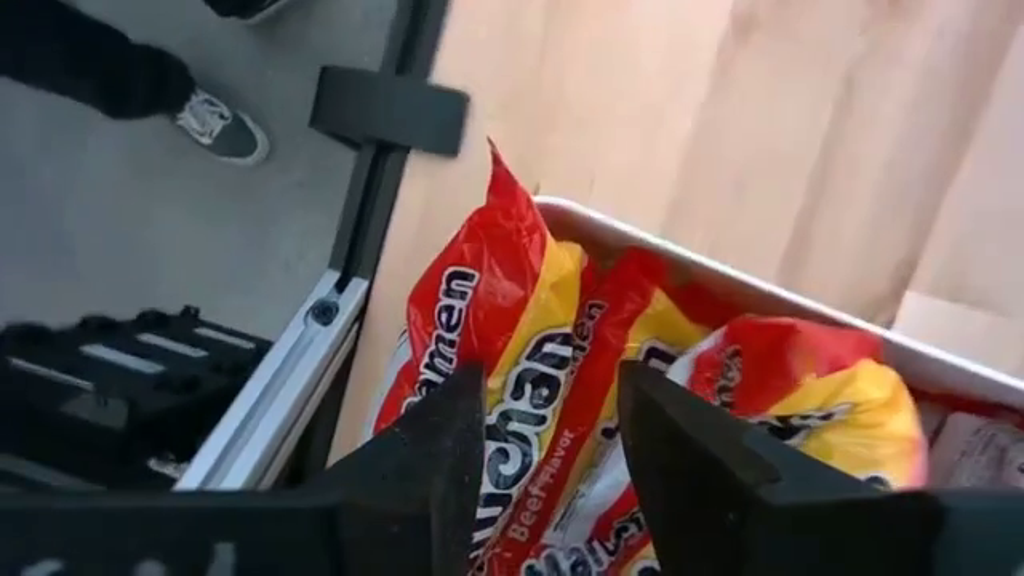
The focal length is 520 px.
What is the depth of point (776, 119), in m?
0.18
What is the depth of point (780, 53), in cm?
18.0
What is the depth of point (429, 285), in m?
0.11
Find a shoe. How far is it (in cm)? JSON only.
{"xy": [215, 125], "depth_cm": 91.2}
